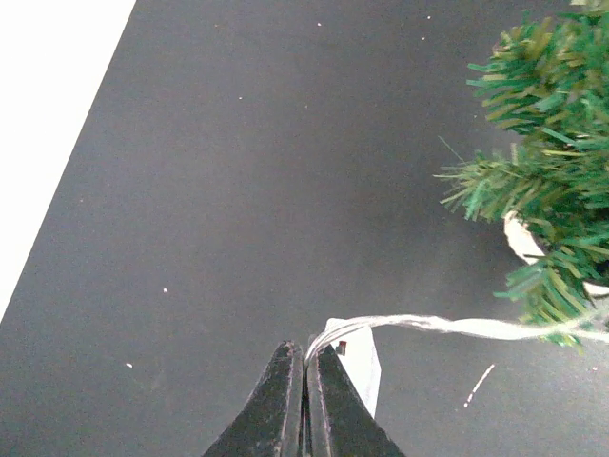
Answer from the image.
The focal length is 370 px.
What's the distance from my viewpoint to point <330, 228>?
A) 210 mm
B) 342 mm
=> B) 342 mm
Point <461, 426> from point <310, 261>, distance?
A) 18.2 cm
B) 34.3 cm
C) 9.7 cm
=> A) 18.2 cm
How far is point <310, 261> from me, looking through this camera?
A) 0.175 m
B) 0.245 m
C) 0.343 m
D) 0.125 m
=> C) 0.343 m
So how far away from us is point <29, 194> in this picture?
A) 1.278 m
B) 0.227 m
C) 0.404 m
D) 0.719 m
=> C) 0.404 m
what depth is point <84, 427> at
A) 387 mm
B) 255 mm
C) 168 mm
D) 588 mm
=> A) 387 mm
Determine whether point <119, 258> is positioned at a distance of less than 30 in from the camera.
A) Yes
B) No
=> A) Yes
